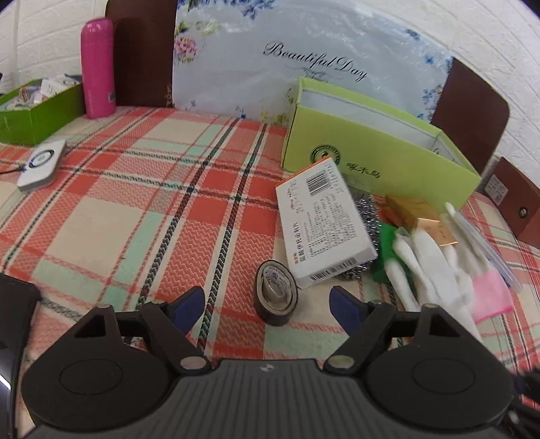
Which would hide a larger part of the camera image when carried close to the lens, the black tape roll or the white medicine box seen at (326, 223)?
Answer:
The white medicine box
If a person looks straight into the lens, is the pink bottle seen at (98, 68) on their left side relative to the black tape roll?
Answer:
No
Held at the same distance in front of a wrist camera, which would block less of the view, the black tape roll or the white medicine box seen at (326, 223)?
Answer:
The black tape roll
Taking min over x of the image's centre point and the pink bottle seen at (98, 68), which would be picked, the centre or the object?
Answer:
The object
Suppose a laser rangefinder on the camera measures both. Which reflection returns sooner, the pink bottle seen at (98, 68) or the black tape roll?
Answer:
The black tape roll
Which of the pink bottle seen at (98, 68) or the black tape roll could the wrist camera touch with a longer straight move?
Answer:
The pink bottle
